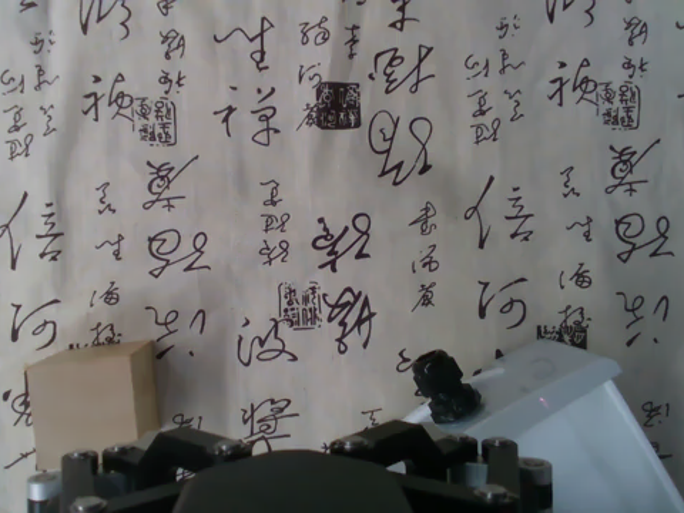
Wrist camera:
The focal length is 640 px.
(1) Does the dark knob fit in 1.5 inches of space side to side? Return a boolean.
Solution: true
(2) Let me know the length of the dark knob.
Solution: Estimated 1.5 inches.
